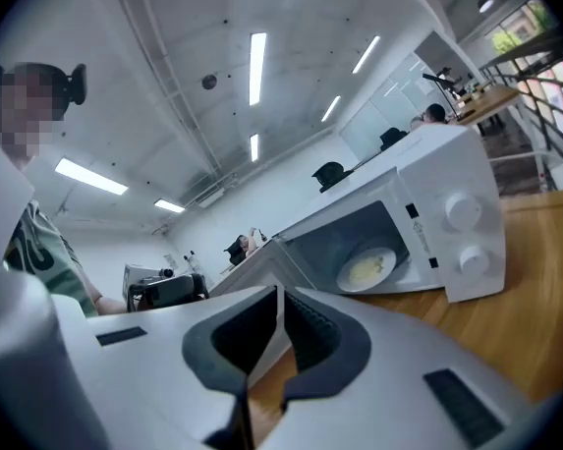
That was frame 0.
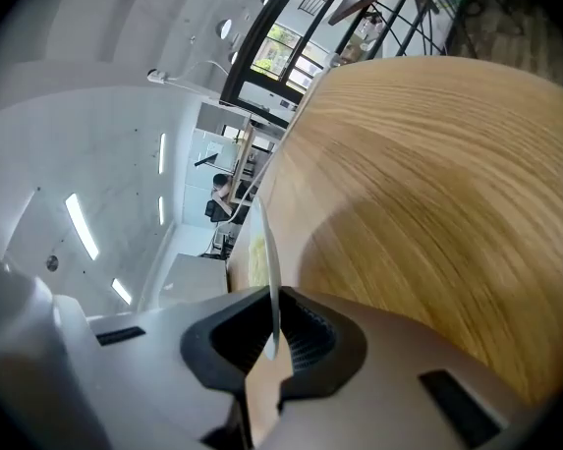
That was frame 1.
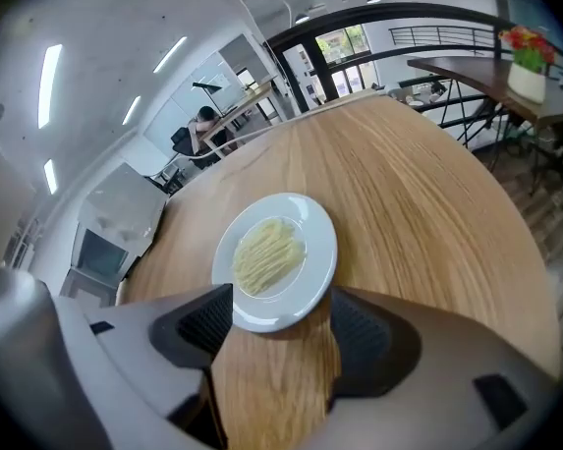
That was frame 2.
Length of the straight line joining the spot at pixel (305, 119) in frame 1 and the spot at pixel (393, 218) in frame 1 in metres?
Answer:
roughly 0.28 m
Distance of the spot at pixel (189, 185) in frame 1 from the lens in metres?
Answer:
Close to 5.11 m.
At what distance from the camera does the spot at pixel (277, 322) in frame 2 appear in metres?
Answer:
0.11 m or so.
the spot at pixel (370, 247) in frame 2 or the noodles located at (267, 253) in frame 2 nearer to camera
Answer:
The spot at pixel (370, 247) in frame 2, by the look of it.
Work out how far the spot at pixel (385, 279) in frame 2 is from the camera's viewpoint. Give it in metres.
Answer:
I'd say 0.10 m.
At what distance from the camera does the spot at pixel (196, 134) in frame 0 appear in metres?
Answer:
The spot at pixel (196, 134) in frame 0 sits about 2.49 m away.
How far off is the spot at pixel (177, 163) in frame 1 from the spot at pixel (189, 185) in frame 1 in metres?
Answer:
Looks like 0.94 m.
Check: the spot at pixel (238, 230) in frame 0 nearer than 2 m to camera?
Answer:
No.
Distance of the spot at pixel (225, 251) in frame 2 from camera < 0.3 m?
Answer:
Yes.
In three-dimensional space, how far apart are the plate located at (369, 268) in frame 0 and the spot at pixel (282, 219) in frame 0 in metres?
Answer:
Roughly 4.88 m in a straight line.
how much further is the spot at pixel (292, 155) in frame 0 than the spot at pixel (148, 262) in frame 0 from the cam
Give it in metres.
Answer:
I'd say 2.13 m.
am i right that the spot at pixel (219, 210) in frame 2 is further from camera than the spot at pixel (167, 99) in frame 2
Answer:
No.
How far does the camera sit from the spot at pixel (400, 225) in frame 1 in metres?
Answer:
Somewhere near 0.09 m.
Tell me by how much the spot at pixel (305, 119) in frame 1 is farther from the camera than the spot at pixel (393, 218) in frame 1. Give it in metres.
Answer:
0.17 m more distance.
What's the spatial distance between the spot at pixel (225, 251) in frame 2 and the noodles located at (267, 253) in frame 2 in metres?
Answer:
Around 0.07 m.
